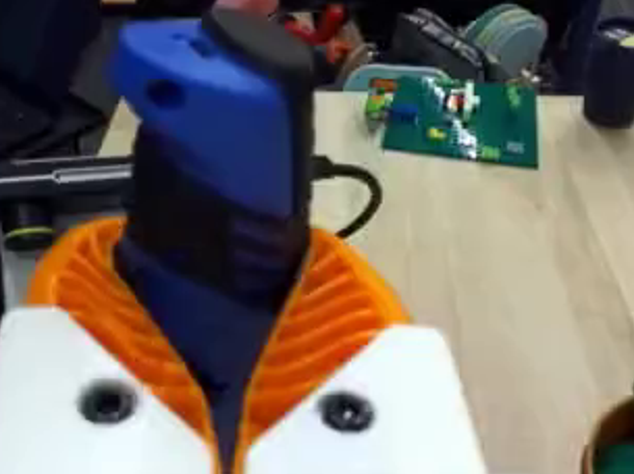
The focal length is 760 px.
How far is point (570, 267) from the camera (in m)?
0.680
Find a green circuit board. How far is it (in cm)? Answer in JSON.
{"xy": [452, 119], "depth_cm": 88.4}
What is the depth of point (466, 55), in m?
1.140
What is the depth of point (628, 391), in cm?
57.2
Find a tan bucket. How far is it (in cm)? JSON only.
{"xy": [608, 452], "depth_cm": 44.5}
